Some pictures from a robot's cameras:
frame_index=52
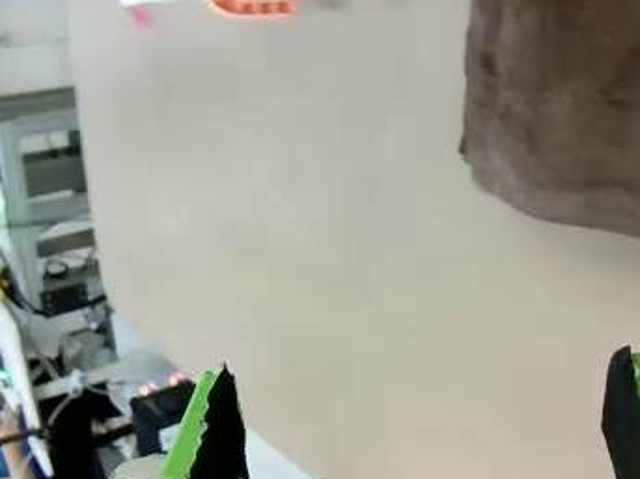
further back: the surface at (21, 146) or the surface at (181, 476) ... The surface at (21, 146)
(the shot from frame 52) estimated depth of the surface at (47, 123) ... 77.9 in
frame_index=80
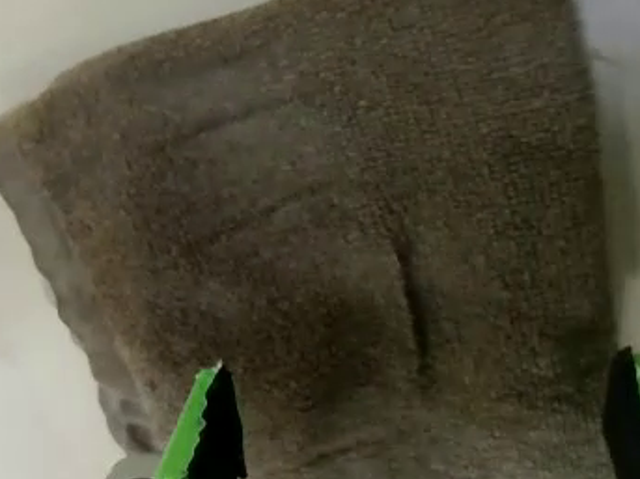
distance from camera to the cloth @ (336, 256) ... 6.3 in
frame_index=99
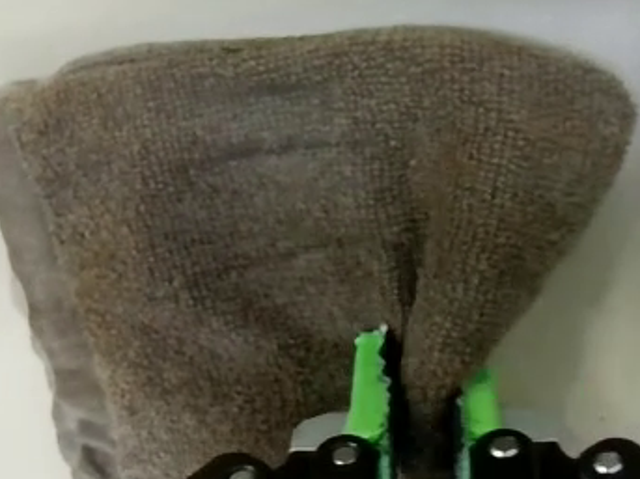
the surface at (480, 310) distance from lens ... 5.5 in
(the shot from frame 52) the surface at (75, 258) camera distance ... 82.2 in
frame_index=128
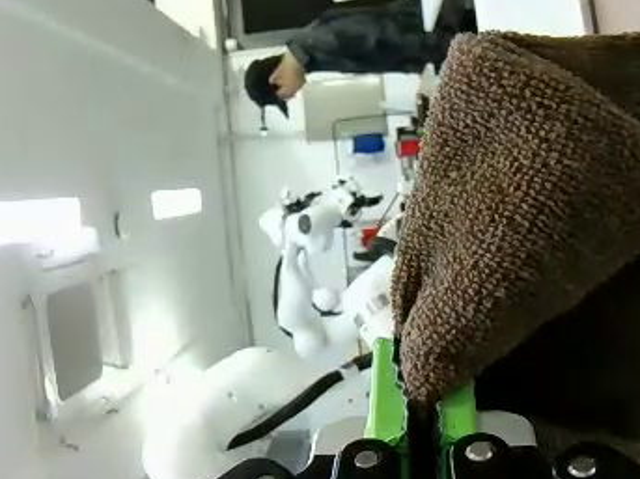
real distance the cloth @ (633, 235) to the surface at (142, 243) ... 171.0 in
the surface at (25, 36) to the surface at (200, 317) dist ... 107.9 in
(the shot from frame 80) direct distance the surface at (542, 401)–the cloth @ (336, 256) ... 2.4 in
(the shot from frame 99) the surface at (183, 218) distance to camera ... 6.1 in
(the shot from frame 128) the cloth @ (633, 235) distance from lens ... 4.5 in
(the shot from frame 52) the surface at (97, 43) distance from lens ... 24.5 in
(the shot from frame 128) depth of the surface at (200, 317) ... 203.6 in
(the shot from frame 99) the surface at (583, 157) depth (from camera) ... 5.1 in
